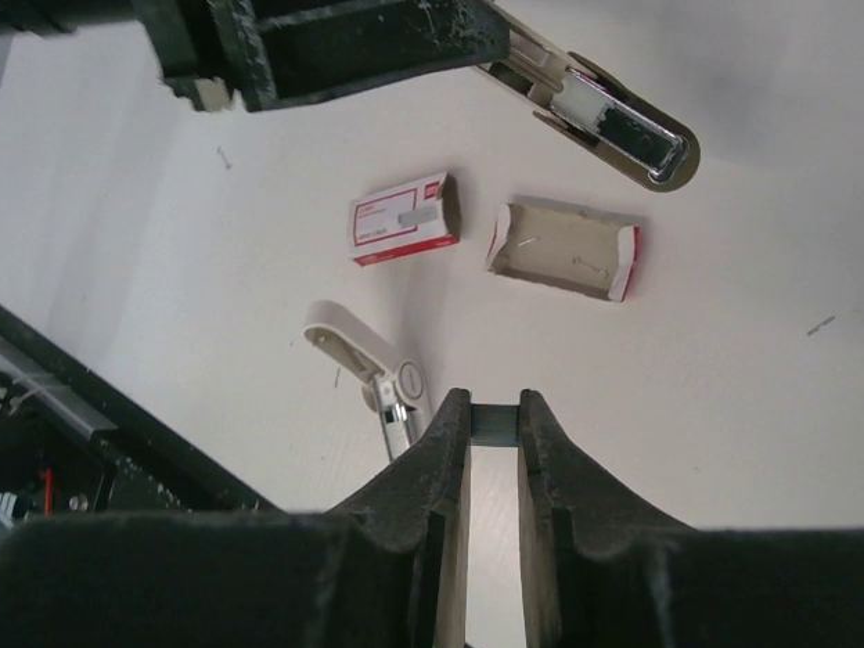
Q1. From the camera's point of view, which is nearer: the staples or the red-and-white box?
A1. the staples

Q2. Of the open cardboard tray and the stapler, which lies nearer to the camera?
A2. the stapler

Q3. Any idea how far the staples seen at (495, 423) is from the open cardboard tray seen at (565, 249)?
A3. about 6.9 in

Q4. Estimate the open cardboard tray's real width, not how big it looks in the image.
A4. about 1.7 in

